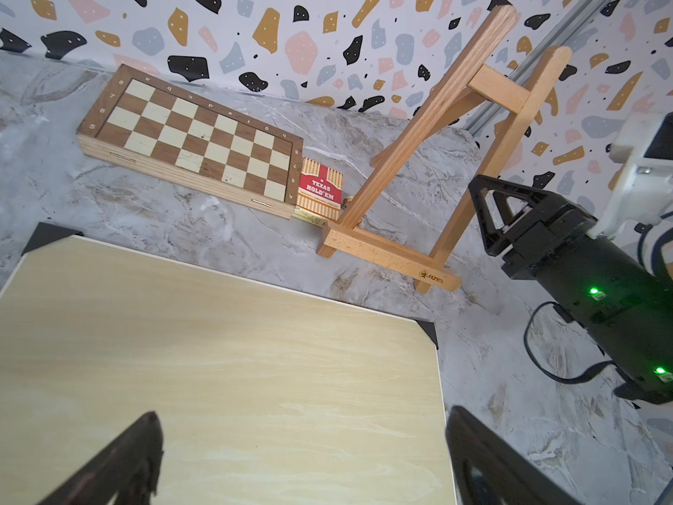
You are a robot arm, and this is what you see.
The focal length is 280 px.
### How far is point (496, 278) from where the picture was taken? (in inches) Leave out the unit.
20.5

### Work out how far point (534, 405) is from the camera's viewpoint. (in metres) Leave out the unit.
0.428

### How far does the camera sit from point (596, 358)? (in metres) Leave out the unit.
0.554

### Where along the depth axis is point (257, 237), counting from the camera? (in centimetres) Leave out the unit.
33.7

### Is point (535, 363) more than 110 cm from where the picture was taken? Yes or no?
No

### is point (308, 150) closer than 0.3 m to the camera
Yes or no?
No

